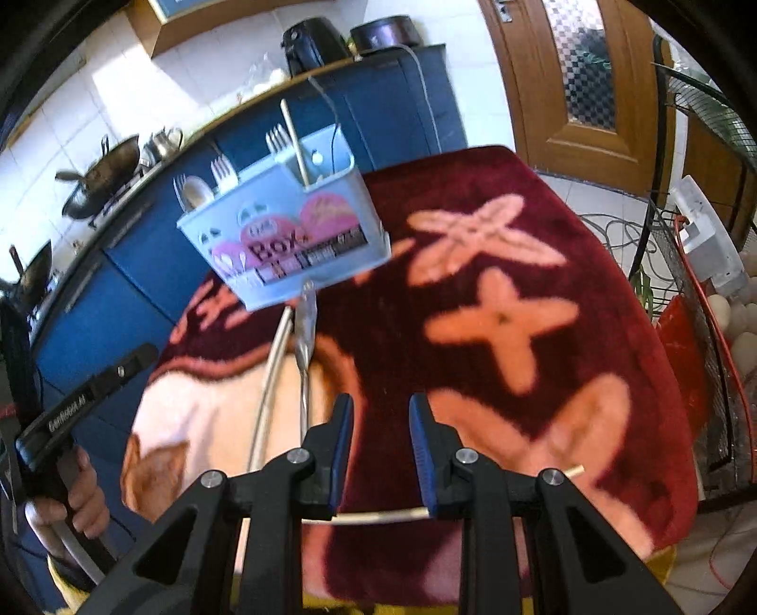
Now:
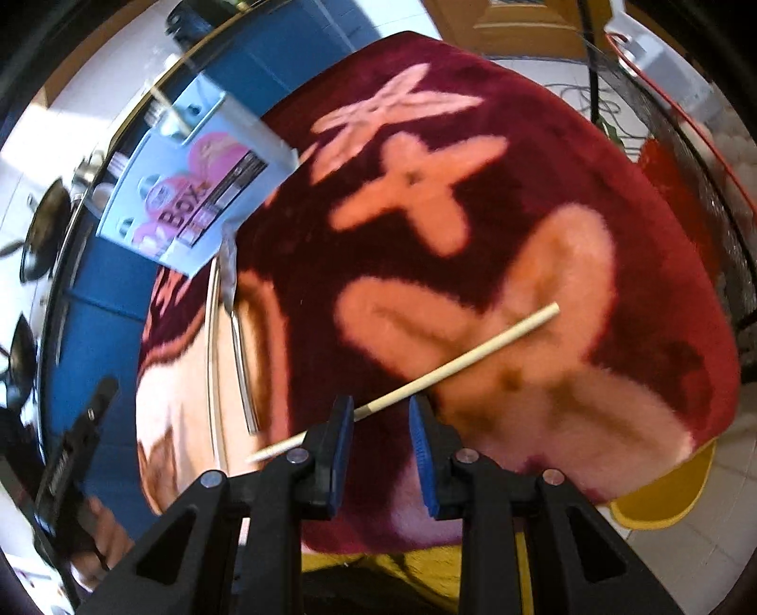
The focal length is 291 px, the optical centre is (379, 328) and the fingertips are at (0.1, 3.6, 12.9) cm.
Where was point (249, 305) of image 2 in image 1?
[323, 370]
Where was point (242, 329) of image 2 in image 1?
[311, 389]
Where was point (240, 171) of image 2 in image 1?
[342, 239]
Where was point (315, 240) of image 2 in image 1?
[406, 341]
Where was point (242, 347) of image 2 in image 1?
[309, 407]
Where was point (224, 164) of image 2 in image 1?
[332, 227]
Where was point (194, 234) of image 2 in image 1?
[273, 274]
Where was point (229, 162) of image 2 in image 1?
[337, 227]
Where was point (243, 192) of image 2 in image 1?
[335, 258]
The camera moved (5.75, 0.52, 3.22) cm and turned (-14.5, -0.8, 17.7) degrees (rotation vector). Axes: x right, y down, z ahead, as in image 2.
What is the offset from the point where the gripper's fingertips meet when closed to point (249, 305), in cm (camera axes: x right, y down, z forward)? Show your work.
Match in image 1: (323, 370)
Lens distortion: too large to triangulate
Depth ≈ 19.6 cm
Right of the camera ≈ -9.5 cm
Down from the camera ≈ -1.7 cm
From the fingertips = (right, down, depth) - fingertips = (-9.5, -1.7, 19.6) - (0.1, 3.6, 12.9) = (-9.6, -5.3, 6.7) cm
Would closing now pinch that exact spot? no
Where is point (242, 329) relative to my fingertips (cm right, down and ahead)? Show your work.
Match in image 1: (311, 389)
Lens distortion: too large to triangulate
Depth ≈ 19.3 cm
Right of the camera ≈ -9.9 cm
Down from the camera ≈ 0.0 cm
From the fingertips = (right, down, depth) - fingertips = (-9.9, 0.0, 19.3) - (0.1, 3.6, 12.9) = (-10.0, -3.6, 6.4) cm
Would closing now pinch that exact spot? no
